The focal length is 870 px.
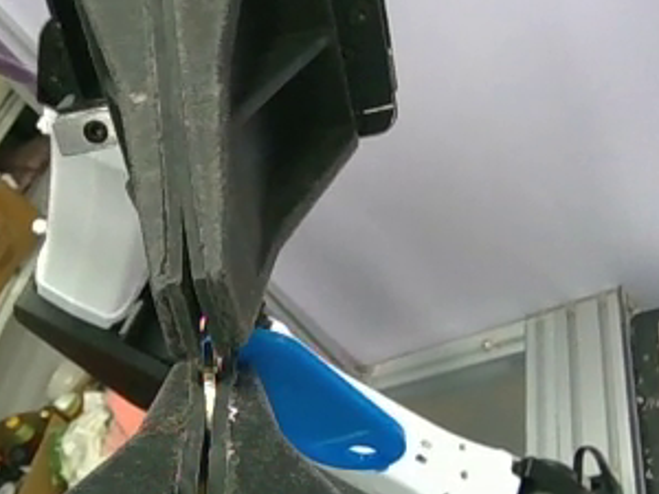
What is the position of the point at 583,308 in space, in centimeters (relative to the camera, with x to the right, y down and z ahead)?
(23.8, 5.8, 83.6)

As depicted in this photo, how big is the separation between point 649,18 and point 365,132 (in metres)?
0.496

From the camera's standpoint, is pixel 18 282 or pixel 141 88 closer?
pixel 141 88

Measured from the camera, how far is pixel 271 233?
154 millimetres

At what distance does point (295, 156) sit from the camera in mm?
175

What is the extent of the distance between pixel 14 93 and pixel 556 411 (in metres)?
2.325

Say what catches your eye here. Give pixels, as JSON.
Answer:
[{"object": "keys", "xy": [315, 402]}]

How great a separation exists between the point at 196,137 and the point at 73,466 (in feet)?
6.835

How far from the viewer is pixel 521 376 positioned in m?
0.824

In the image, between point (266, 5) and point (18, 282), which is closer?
point (266, 5)

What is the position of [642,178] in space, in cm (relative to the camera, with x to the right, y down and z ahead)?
(25.3, -5.5, 72.5)

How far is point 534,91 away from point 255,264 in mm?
572

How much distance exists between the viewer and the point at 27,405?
2.421 meters

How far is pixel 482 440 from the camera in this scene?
0.801 meters

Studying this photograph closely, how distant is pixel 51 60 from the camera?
0.984 feet

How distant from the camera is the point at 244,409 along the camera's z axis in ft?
0.383

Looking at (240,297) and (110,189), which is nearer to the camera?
(240,297)

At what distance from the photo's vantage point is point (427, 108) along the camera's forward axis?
2.304 ft
